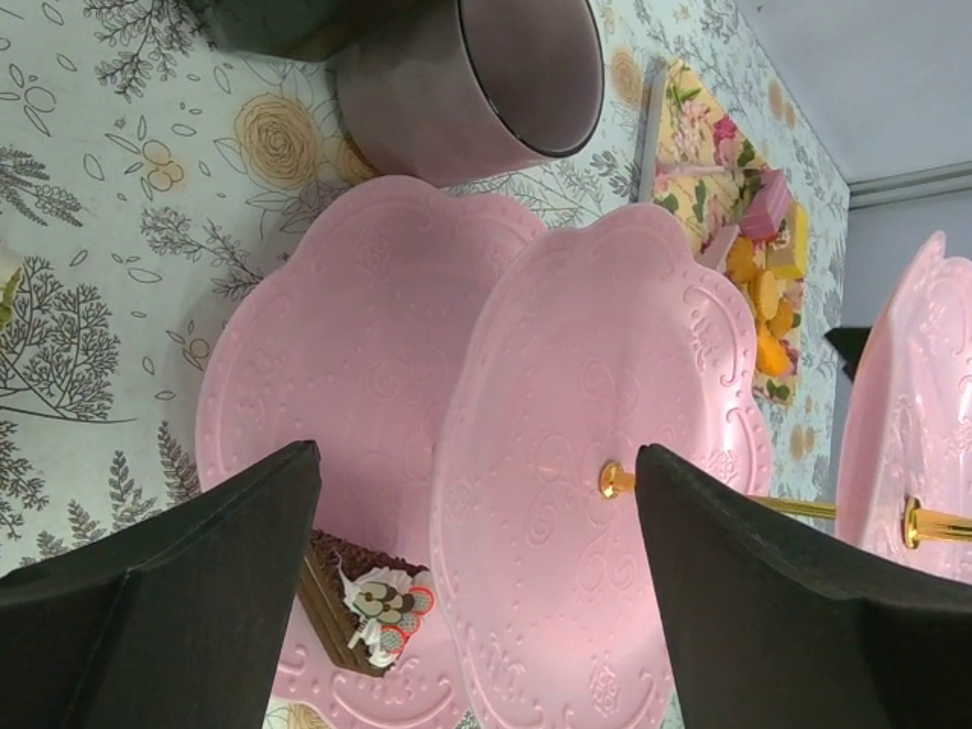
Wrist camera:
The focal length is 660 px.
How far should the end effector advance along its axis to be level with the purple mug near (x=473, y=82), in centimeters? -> Roughly 14.6 centimeters.
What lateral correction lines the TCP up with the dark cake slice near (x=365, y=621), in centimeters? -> Left by 4.4 centimeters.
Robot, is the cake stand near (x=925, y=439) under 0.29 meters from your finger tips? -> Yes.
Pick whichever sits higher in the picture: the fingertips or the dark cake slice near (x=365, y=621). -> The fingertips.
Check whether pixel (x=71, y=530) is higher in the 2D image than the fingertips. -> No.
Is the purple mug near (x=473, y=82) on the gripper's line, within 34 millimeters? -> Yes.
